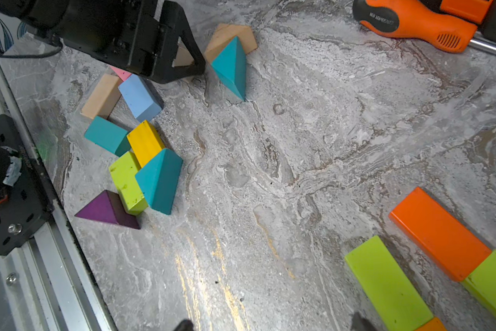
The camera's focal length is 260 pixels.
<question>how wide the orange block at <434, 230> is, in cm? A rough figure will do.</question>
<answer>3 centimeters.</answer>
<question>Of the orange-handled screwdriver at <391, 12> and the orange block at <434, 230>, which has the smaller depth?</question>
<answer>The orange block.</answer>
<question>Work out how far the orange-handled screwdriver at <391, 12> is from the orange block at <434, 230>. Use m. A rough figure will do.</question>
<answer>0.18 meters.</answer>
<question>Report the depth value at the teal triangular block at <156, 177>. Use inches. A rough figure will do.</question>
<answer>10 inches.</answer>
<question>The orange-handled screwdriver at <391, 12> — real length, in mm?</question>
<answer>107 millimeters.</answer>
